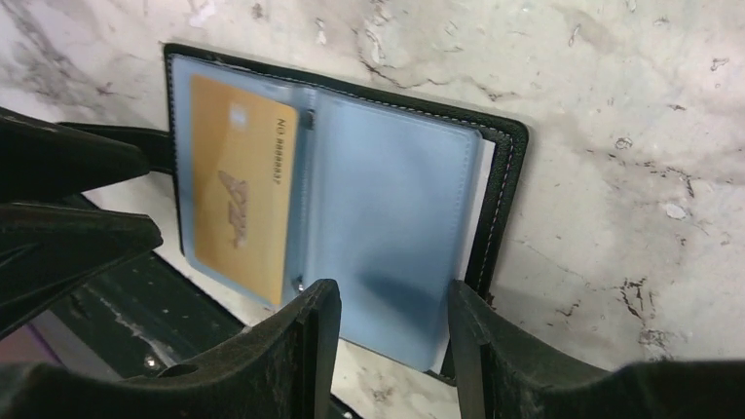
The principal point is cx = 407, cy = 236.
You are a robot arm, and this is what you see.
Operator: Could you work out the 3D offset from the gripper's fingertips to the gold credit card? Three numbers please, in inches, along the camera axes: x right, y down, z forward.
Robot: (-2.2, -2.4, 0.3)
